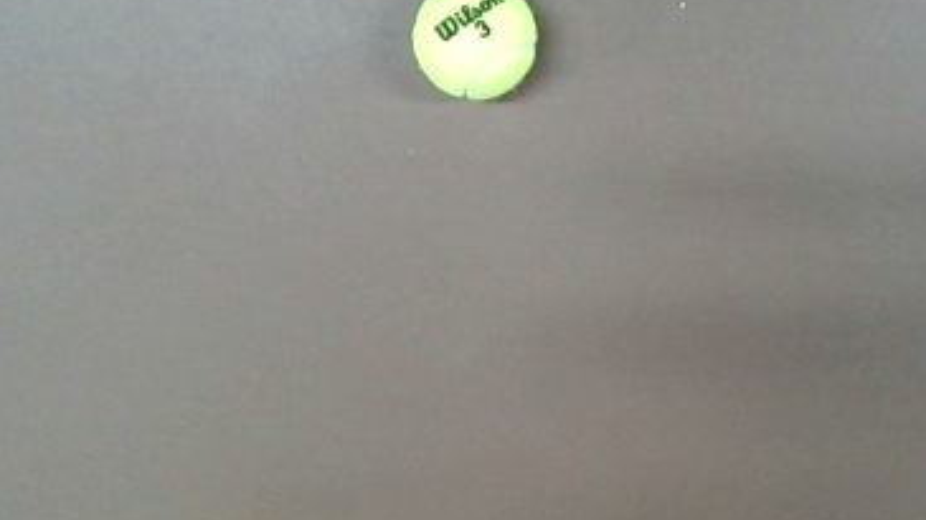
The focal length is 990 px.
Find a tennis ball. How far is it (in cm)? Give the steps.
Pixel: (478, 29)
Edges: (412, 38), (536, 38)
Size in pixels = 536 - 412 = 124 px
Physical size ~ 6.8 cm
Depth = focal length * physical size / size in pixels = 990 * 6.8 / 124 = 54.3 cm
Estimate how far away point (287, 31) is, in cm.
58.4
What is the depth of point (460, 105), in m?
0.592
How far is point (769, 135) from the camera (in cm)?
59.4
